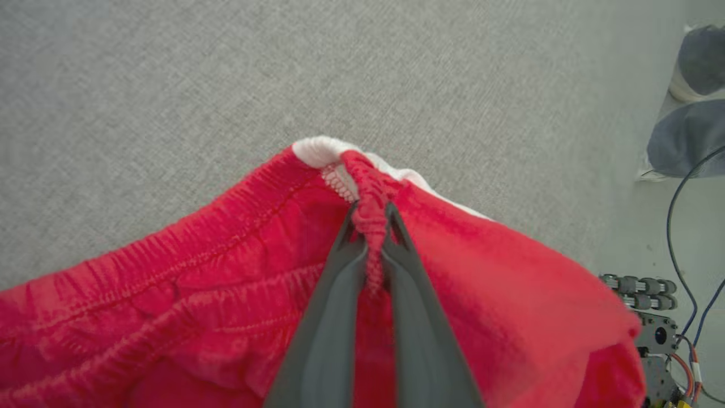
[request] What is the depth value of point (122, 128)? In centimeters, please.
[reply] 10.6 centimeters
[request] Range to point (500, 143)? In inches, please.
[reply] 5.5 inches
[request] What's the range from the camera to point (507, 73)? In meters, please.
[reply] 0.148 meters
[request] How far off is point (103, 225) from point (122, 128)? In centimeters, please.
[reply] 3.8 centimeters
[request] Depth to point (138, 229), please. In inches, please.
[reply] 4.0 inches
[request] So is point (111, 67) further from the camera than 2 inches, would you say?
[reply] Yes
